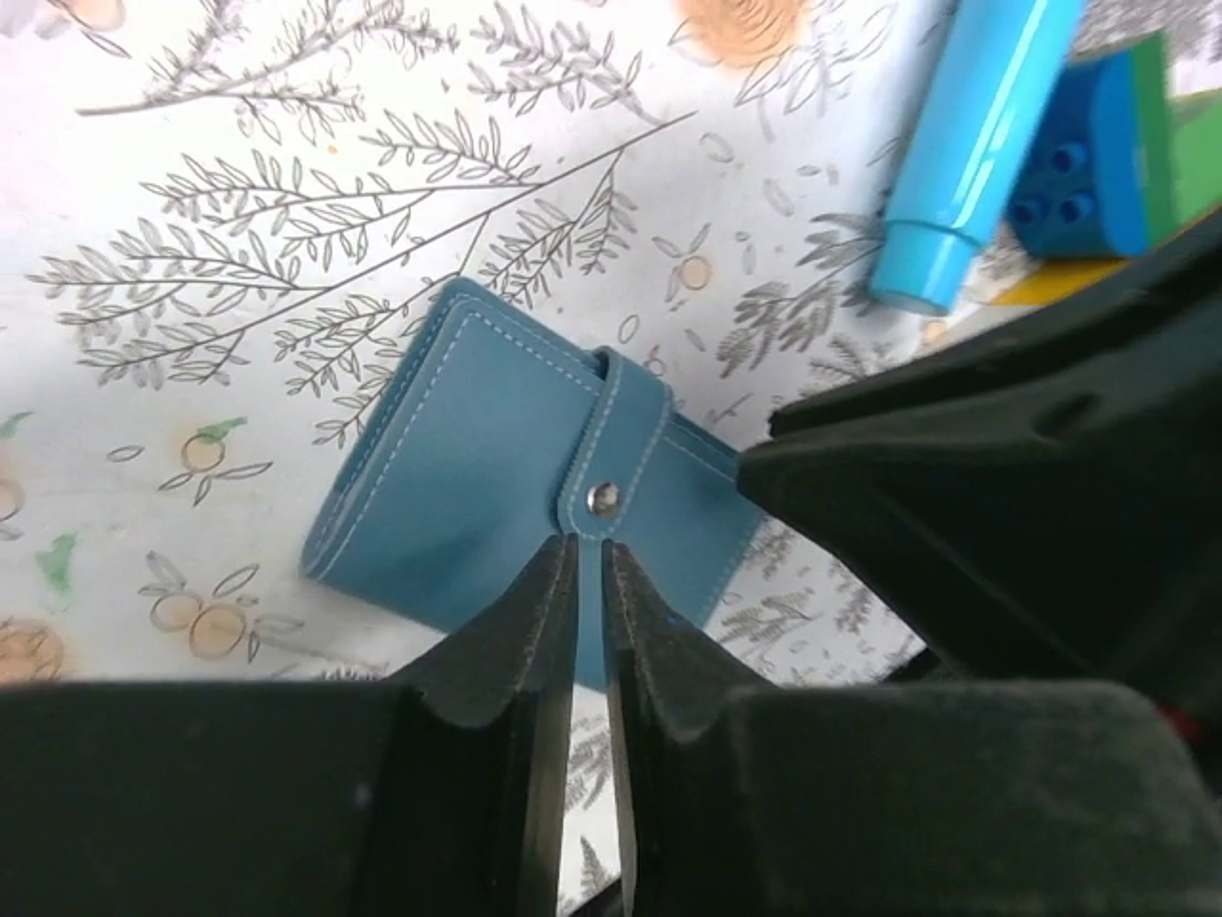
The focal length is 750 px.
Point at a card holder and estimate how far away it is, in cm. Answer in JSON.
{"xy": [510, 438], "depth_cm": 17.6}
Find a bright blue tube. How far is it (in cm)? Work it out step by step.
Position in the image: (1007, 46)
Edge pixels: (918, 126), (1021, 165)
Size in pixels = √((1021 - 918)² + (165 - 126)²) = 110 px
Real size ≈ 3.1 cm
Distance = focal length · real size / size in pixels = 750 · 3.1 / 110 = 21.1 cm
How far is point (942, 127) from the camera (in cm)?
21.3
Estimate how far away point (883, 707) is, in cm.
3.3
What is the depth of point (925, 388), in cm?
14.7
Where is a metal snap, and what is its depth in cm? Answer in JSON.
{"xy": [604, 495], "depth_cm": 18.5}
